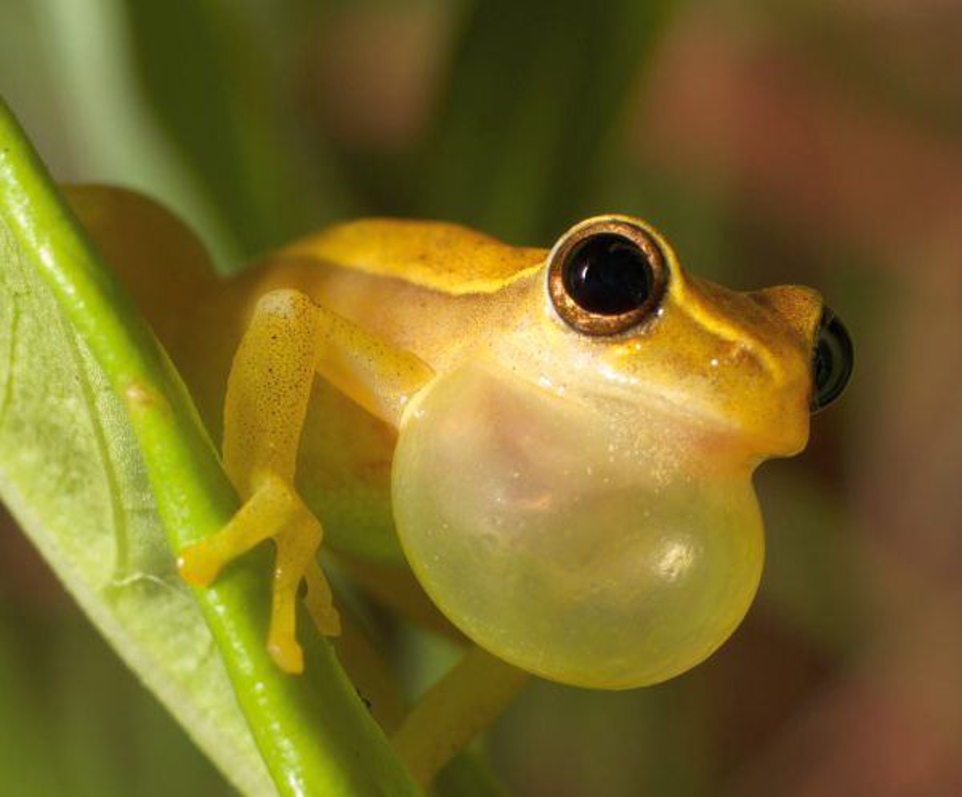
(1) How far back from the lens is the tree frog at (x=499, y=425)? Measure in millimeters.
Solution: 43 mm.
